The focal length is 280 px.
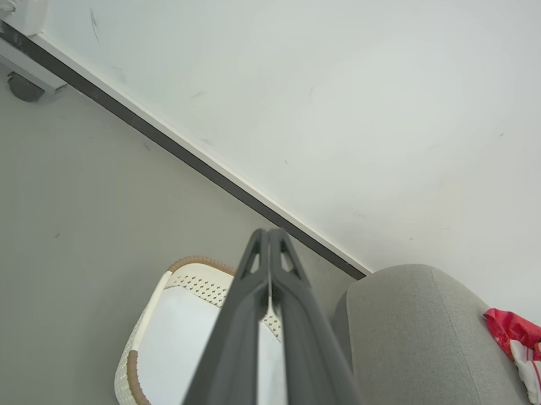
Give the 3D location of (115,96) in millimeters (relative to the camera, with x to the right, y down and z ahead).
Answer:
(-394, -270, 687)

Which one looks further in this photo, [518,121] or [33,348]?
[518,121]

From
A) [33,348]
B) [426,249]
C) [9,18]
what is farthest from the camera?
[426,249]

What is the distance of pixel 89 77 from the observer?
26.10 inches

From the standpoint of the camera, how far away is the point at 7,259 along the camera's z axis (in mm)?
402

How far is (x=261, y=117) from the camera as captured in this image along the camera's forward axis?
0.698 m

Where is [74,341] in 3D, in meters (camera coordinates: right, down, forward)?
(-0.303, 0.216, 0.396)

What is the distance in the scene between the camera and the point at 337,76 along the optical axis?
0.623 m

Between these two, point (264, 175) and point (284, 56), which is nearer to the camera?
point (284, 56)

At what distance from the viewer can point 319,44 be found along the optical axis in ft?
1.931

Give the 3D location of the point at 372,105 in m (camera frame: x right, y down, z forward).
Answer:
(0.237, -0.227, 0.653)

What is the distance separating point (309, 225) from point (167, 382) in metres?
0.611

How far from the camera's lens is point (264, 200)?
844 mm

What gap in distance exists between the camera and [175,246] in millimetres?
618

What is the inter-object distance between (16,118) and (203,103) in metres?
0.396

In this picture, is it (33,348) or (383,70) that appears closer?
(33,348)

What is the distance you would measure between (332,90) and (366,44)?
4.32 inches

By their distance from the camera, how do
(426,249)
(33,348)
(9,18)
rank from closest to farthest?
1. (33,348)
2. (9,18)
3. (426,249)

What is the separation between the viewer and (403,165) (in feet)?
2.413

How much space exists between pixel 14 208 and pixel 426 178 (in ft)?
3.019

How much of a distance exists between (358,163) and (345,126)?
0.115 metres

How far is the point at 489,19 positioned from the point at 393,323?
637 millimetres

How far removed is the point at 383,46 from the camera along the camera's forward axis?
58.0 cm
